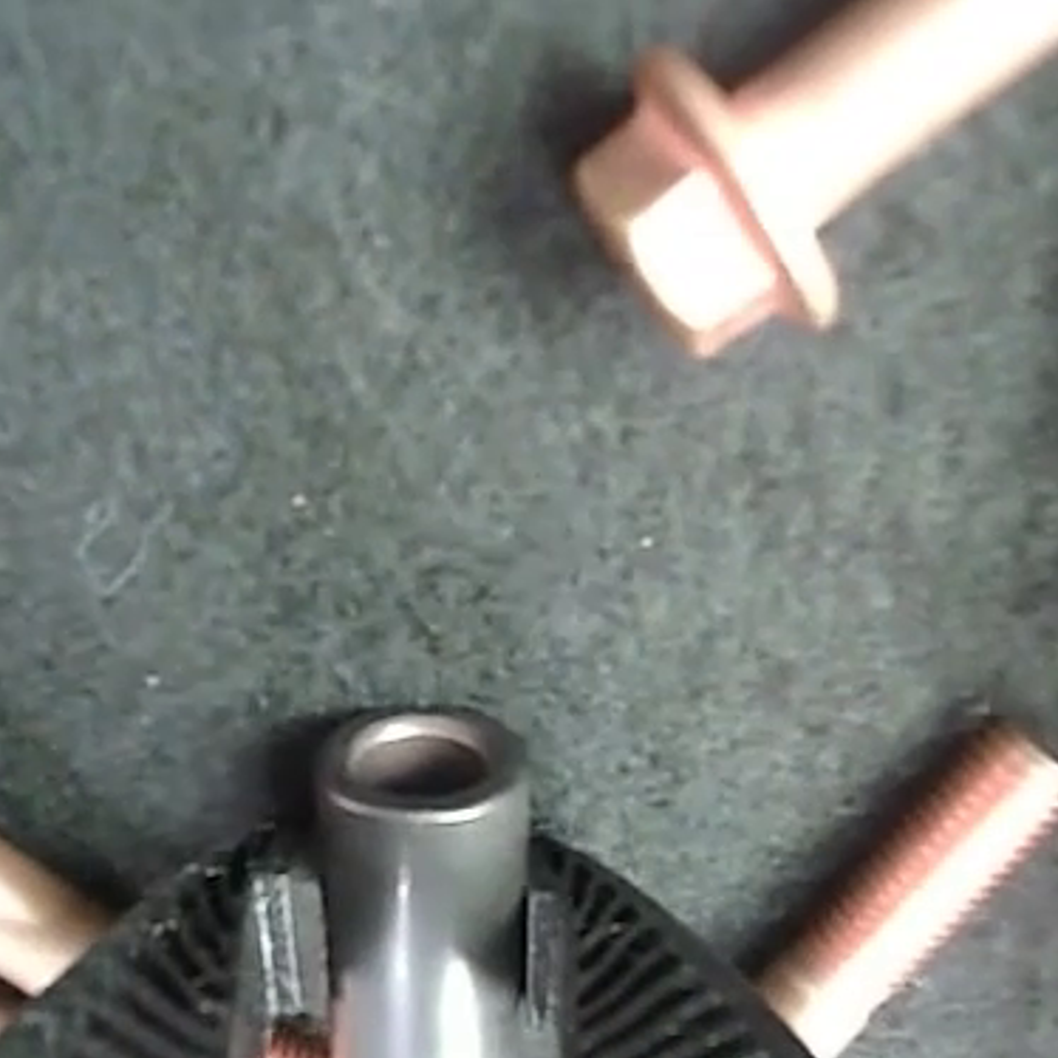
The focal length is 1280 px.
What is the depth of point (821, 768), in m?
0.13
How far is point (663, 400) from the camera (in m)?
0.11
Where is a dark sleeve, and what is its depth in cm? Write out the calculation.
Location: (422, 844)
Edge pixels: (326, 923), (521, 915)
Size in pixels = √((521 − 326)² + (923 − 915)²) = 195 px
Physical size ≈ 1.8 cm
Depth = focal length × physical size / size in pixels = 1280 × 1.8 / 195 = 11.8 cm
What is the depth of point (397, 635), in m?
0.12
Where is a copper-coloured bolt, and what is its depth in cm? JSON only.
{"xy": [793, 145], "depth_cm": 9.6}
